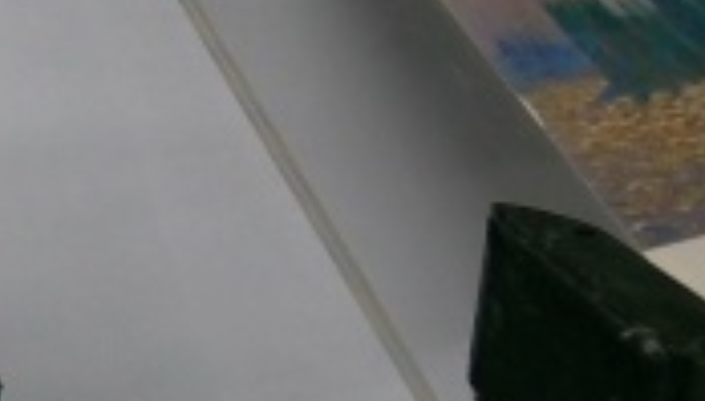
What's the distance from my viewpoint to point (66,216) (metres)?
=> approx. 0.190 metres
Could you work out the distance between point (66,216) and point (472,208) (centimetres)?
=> approx. 11.6 centimetres
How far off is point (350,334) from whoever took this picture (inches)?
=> approx. 8.4 inches
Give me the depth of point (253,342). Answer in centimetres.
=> approx. 19.9 centimetres
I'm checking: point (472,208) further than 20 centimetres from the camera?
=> yes
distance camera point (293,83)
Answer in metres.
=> approx. 0.246 metres
